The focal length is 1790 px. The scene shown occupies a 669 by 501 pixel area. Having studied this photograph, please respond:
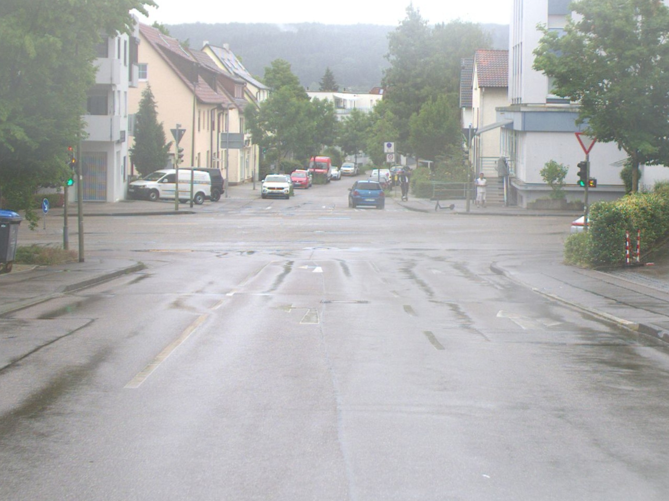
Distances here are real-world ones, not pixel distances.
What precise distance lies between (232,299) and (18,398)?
14333 millimetres

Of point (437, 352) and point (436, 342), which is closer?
point (437, 352)

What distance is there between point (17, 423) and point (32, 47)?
29419mm

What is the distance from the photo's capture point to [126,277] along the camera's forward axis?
3725cm

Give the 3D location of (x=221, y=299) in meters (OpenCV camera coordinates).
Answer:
(-1.83, 0.78, 28.84)

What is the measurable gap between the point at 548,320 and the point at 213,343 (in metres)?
6.56

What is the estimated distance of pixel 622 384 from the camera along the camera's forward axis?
1626cm

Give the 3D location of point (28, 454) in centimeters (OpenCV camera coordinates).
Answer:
(-190, 126, 1113)

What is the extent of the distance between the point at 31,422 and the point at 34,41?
28742 millimetres

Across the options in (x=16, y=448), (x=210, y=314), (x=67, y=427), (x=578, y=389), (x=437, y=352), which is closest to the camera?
(x=16, y=448)

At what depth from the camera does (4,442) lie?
11.6 metres

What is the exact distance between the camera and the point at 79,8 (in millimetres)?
43866

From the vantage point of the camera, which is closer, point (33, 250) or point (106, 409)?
point (106, 409)

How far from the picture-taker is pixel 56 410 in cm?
1370

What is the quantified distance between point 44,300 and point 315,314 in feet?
19.3

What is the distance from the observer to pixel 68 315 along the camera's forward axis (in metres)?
24.5

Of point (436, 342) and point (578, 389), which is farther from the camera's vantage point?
point (436, 342)

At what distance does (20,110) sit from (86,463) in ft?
102

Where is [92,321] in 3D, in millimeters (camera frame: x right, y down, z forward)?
(-3140, 912, 23248)

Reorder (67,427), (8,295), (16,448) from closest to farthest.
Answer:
(16,448) < (67,427) < (8,295)

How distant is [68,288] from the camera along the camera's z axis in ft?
104

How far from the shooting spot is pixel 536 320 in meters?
24.6

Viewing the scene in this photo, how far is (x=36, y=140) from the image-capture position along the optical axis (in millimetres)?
42596
